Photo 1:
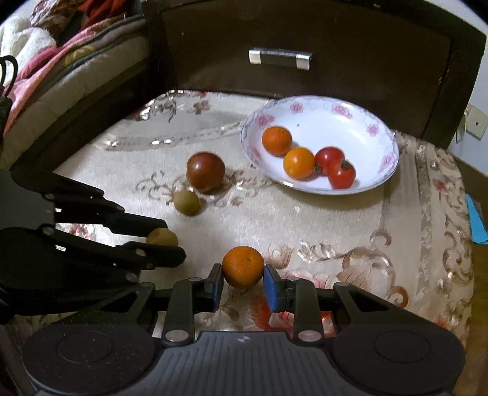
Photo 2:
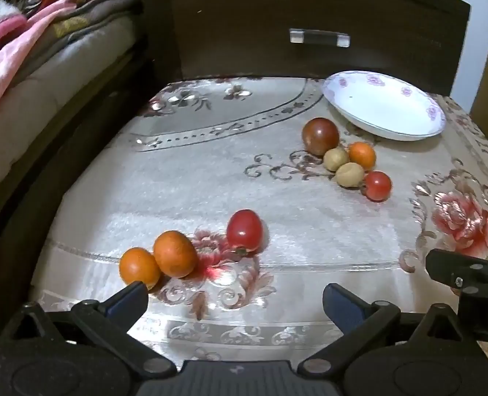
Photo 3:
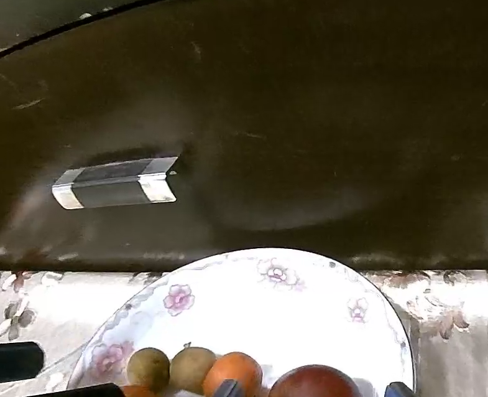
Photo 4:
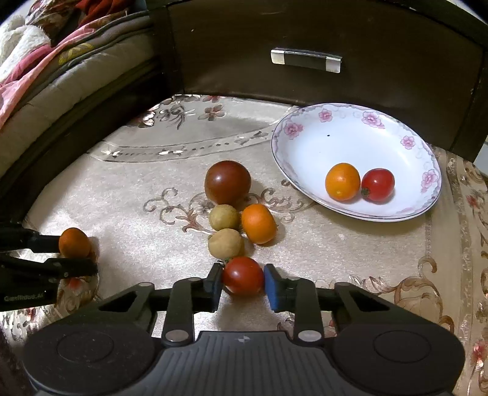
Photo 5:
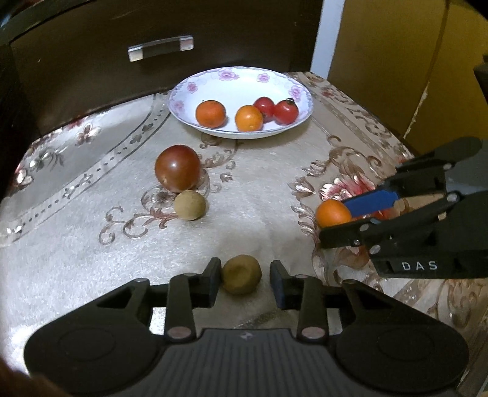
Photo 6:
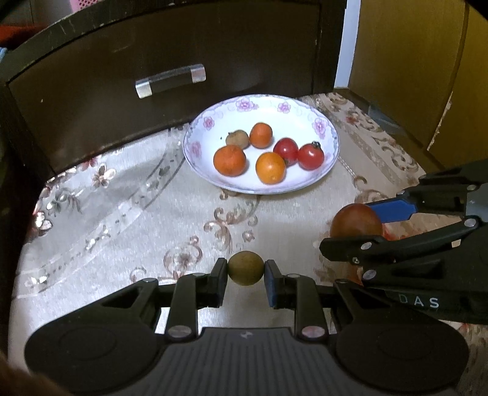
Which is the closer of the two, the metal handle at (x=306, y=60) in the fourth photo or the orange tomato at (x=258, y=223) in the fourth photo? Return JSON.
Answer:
{"value": "orange tomato"}
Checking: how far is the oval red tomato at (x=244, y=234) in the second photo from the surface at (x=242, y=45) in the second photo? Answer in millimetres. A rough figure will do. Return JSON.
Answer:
{"value_mm": 328}
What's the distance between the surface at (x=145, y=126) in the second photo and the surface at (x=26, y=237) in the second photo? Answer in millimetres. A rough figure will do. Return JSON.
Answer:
{"value_mm": 216}
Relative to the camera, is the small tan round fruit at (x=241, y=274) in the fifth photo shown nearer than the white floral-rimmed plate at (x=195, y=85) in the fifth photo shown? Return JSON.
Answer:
{"value": true}
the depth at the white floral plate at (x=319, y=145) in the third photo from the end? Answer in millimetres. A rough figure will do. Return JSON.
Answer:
{"value_mm": 243}
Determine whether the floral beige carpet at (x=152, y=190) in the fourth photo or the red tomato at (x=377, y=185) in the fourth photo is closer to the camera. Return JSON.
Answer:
{"value": "red tomato"}
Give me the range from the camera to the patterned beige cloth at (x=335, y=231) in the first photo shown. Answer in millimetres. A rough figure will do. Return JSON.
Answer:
{"value_mm": 197}
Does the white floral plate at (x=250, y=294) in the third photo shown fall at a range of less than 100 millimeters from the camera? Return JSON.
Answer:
{"value": false}
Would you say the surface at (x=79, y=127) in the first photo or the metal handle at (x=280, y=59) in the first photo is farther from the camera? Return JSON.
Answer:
{"value": "surface at (x=79, y=127) in the first photo"}
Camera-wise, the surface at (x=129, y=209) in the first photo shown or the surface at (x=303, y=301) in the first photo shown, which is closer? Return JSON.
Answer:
{"value": "surface at (x=303, y=301) in the first photo shown"}
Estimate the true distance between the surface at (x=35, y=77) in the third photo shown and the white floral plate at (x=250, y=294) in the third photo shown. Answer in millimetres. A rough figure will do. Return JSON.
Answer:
{"value_mm": 189}
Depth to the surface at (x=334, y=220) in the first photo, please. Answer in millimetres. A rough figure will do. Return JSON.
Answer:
{"value_mm": 204}
